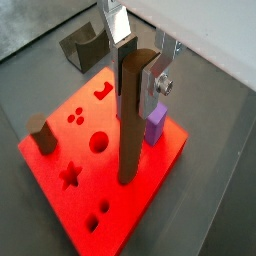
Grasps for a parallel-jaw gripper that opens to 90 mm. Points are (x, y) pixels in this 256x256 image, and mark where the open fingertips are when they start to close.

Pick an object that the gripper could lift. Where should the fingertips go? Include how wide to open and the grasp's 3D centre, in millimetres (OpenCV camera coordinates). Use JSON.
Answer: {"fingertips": [[30, 149], [57, 125]], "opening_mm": 52, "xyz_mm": [-142, 11, 274]}

